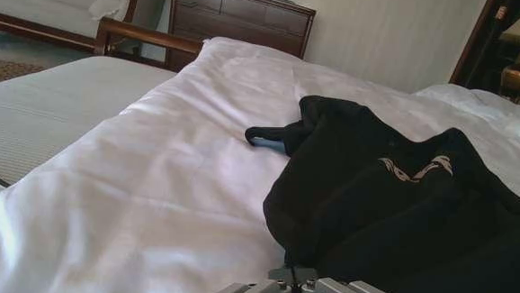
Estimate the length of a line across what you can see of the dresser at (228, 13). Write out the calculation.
True span ≈ 111.7 cm
Edge pixels: (173, 3), (310, 30)
Span in the image = sqrt((310 - 173)^2 + (30 - 3)^2) = 140 px
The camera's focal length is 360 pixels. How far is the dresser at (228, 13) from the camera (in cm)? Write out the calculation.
Depth = focal length * true span / span in the image = 360 * 111.7 / 140 = 287.2 cm
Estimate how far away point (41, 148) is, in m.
0.687
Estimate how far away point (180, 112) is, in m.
0.528
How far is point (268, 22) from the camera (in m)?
2.867
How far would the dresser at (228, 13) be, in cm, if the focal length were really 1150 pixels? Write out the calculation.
Depth = focal length * true span / span in the image = 1150 * 111.7 / 140 = 917.5 cm
